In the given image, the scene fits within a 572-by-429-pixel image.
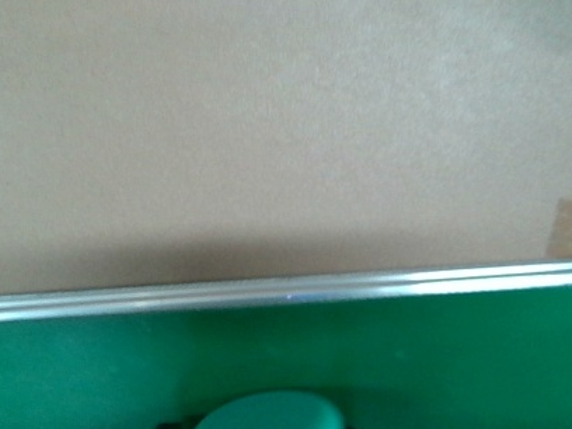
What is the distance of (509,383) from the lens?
14.5 cm

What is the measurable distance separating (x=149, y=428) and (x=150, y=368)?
0.019 meters

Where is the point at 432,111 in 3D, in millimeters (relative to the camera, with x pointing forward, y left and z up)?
(209, -56, 39)

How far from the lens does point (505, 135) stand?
208 mm

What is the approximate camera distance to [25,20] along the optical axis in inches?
8.48

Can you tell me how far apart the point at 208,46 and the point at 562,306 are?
0.502 ft

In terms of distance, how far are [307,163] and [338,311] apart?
0.082 meters

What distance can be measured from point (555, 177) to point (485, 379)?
0.100 meters

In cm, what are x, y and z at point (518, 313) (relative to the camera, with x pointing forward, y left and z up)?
(14.4, -6.3, -2.7)

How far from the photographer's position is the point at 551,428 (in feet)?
0.477

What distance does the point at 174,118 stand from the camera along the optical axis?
0.215 m

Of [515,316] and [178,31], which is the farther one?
[178,31]

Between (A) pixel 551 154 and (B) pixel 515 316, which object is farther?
(A) pixel 551 154

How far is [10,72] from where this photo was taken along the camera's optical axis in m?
0.217

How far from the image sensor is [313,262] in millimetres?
217

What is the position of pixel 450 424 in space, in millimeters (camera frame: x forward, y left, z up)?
(147, -46, -59)

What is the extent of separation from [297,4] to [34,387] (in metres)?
0.160

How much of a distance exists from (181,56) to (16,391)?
13.2 cm

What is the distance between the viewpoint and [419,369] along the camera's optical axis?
0.480ft

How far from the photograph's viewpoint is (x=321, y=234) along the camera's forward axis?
0.708ft

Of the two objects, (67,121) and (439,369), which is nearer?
(439,369)
